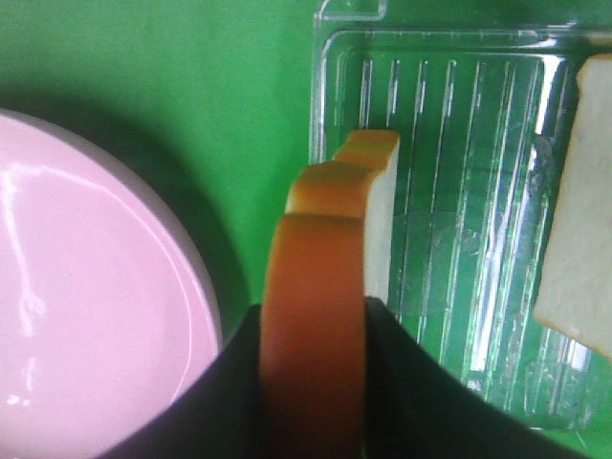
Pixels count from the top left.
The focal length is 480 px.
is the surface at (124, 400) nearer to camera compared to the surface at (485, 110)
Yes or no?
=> No
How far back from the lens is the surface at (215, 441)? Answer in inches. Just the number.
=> 2.5
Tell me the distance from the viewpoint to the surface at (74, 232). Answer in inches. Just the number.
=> 9.1
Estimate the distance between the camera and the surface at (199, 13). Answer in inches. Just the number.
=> 8.1
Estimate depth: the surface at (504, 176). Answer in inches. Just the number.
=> 8.3
